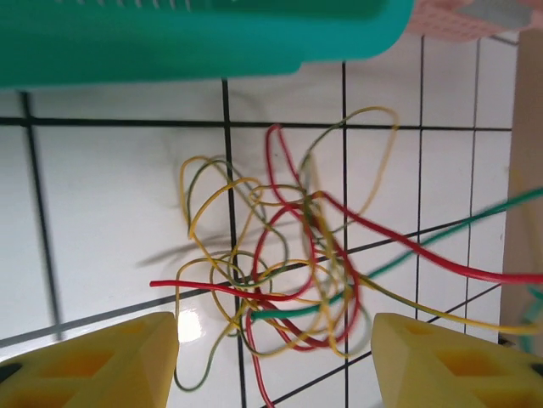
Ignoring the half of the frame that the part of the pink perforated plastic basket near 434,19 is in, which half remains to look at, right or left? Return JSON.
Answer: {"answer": "left"}
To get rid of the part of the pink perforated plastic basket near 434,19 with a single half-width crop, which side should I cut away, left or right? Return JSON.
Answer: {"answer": "right"}
